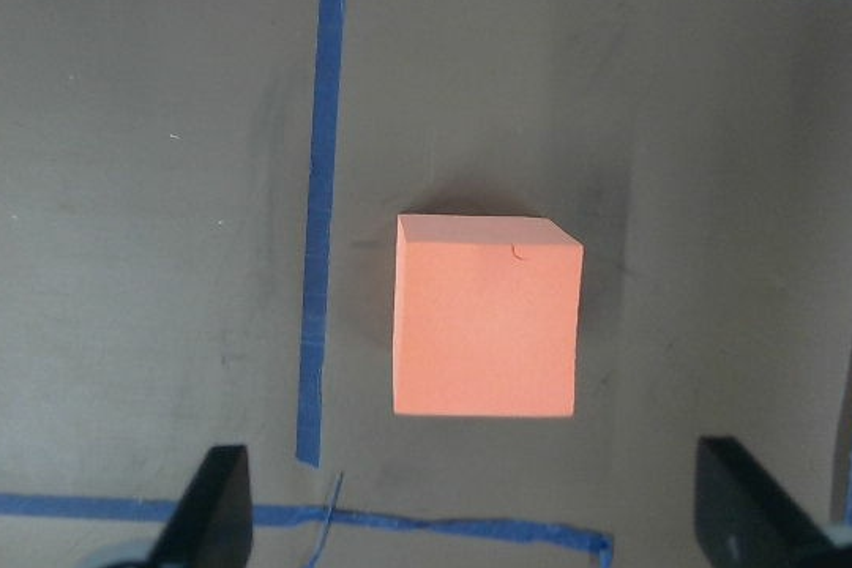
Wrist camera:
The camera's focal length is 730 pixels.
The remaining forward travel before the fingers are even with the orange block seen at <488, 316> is 88 mm.
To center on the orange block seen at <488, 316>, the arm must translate right.
